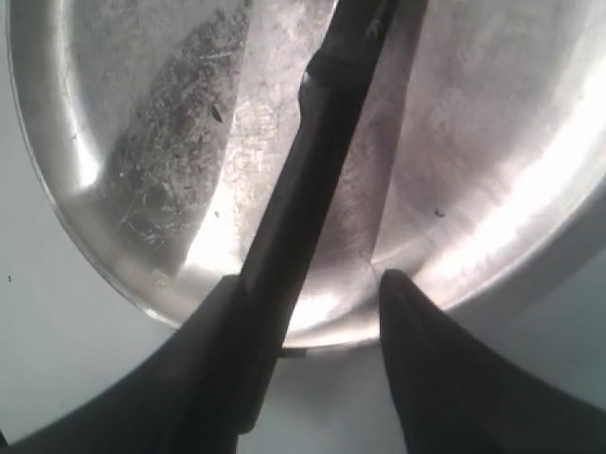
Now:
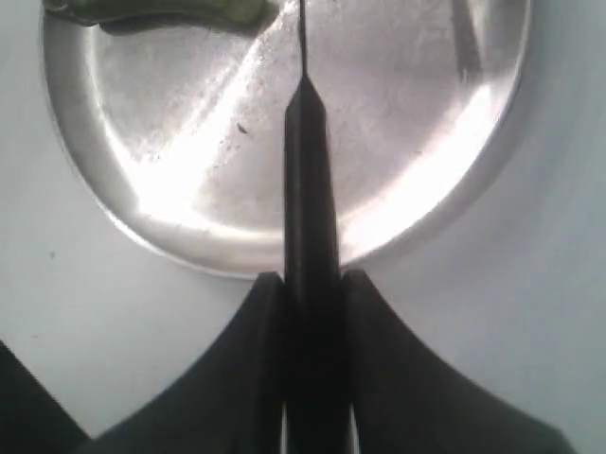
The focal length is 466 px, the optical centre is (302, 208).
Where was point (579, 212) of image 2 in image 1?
out of view
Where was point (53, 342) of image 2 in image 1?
out of view
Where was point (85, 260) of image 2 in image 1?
[29, 266]
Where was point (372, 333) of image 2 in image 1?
on the gripper
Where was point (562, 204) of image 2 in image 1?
out of view
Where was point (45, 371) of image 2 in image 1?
out of view
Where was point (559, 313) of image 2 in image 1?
out of view
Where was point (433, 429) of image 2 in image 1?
on the gripper
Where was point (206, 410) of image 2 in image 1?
on the gripper
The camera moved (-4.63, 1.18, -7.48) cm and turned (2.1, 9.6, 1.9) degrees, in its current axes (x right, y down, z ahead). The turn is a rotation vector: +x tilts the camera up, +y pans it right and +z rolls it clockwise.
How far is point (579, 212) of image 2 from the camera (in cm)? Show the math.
Match in image 1: out of view, so can't triangulate
Estimated depth ≈ 20.4 cm
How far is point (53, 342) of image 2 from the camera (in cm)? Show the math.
Match in image 1: out of view, so can't triangulate
Estimated depth ≈ 29.6 cm
